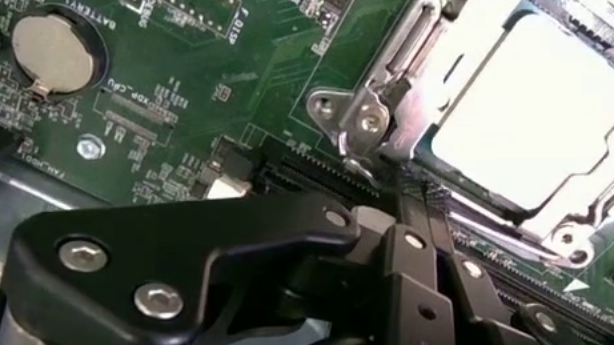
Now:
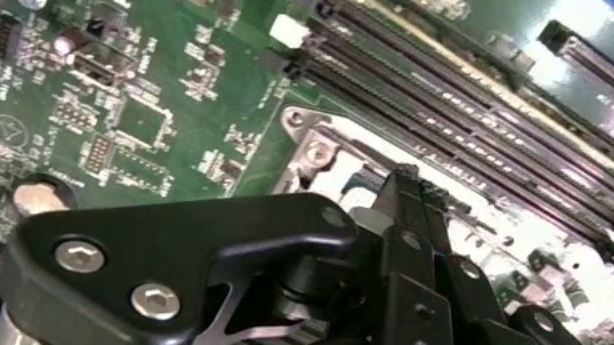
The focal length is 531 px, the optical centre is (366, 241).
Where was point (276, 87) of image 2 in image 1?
out of view
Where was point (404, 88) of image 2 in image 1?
out of view
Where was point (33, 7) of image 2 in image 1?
out of view
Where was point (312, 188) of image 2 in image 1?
[462, 16]
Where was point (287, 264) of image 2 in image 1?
on the gripper
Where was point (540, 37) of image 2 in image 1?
out of view
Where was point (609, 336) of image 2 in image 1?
out of view
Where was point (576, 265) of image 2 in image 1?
out of view
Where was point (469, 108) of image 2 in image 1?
out of view
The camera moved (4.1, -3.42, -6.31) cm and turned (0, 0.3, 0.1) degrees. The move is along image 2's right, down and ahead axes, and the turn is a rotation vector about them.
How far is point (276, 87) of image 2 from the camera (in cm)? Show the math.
Same point in image 1: out of view, so can't triangulate
Estimated depth ≈ 17.6 cm
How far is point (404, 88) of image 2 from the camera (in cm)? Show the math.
Same point in image 1: out of view, so can't triangulate
Estimated depth ≈ 17.2 cm
